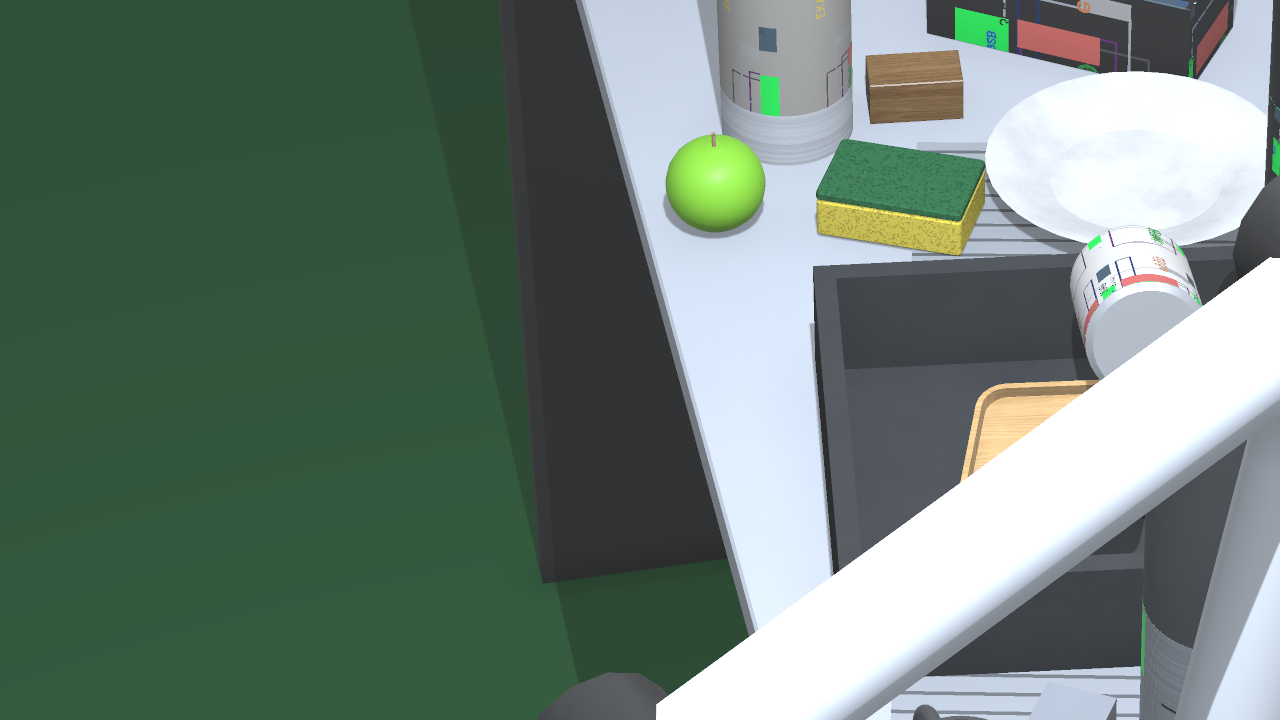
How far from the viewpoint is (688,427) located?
14.017ft

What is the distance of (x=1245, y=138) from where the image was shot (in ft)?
10.548

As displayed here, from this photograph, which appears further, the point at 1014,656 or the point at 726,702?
the point at 1014,656

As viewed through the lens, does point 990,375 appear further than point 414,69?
No

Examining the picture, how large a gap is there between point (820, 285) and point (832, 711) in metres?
0.773

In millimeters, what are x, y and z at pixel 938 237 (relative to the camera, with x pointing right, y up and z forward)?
(192, 79, 3144)

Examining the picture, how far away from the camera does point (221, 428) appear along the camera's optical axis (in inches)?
179.06

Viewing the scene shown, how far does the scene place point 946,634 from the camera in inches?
89.58

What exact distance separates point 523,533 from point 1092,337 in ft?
5.199

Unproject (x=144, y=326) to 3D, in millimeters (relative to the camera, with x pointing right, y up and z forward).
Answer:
(-474, 32, 4676)

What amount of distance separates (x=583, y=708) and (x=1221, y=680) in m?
0.353

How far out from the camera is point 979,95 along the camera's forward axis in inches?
129.63

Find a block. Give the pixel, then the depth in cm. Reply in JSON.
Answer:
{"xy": [914, 86], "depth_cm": 325.4}

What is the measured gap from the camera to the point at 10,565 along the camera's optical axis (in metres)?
4.406

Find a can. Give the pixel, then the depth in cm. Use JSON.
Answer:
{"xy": [1129, 293], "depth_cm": 287.0}

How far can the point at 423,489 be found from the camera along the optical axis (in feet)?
14.652

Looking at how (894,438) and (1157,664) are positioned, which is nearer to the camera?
(1157,664)

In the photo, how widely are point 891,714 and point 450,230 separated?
79.52 inches

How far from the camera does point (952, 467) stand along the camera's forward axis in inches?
117.26
